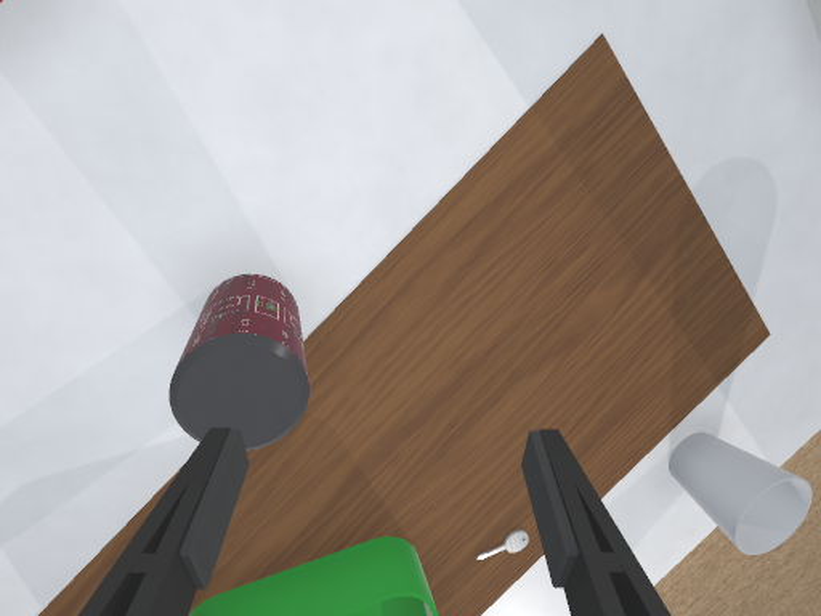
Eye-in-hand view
Prompt: Guess how far the can is from the lens.
A. 51.6 cm
B. 14.3 cm
C. 21.9 cm
D. 33.6 cm
Response: C

Prompt: Tell me how far into the scene point (504, 429) sits, measured from the camera.
A. 87.8 cm
B. 43.3 cm
Response: B

Prompt: can u tell if the can is left or right of gripper
A. left
B. right
Response: A

Prompt: If the gripper moves 20 cm in the direction it points, is it still short of point (324, 602), or not?
A. Yes
B. No
Response: B

Prompt: How far does the hand have to reach forward to get level with point (425, 448)?
A. 9.6 cm
B. 45.6 cm
C. 21.0 cm
Response: C

Prompt: Looking at the gripper, is point (324, 602) off to its left or its right?
A. left
B. right
Response: A

Prompt: Quick one: is point (425, 448) leftward of the tool tip?
A. Yes
B. No
Response: B

